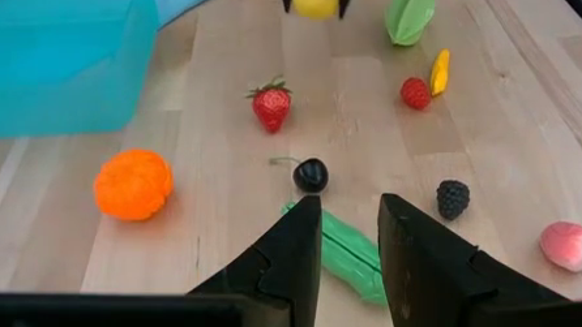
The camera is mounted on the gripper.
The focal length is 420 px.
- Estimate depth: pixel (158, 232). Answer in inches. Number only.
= 11.9
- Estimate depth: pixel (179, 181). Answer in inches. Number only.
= 12.9
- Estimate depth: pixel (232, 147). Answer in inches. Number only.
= 13.6
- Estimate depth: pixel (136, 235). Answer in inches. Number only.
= 11.9
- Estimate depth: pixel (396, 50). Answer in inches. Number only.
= 16.2
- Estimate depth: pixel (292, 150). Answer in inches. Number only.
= 13.3
